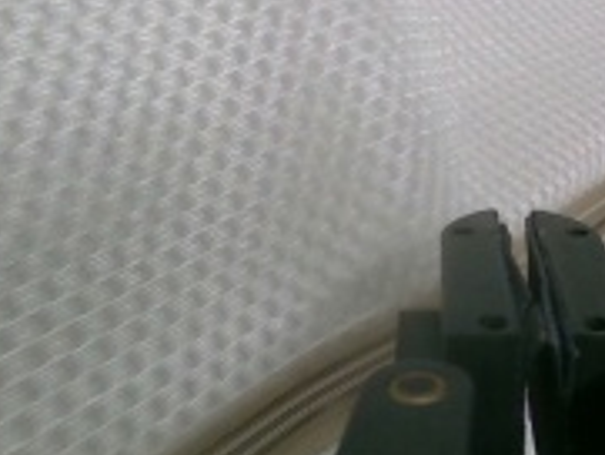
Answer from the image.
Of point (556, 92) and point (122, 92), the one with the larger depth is point (556, 92).
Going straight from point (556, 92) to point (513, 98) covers 19 mm.
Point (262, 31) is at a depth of 127 mm.
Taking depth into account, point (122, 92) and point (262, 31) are 25 mm apart.
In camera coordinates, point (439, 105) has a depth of 160 mm.
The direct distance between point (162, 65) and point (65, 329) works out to 45 mm.
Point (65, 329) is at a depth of 114 mm.
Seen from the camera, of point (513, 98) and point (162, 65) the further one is point (513, 98).
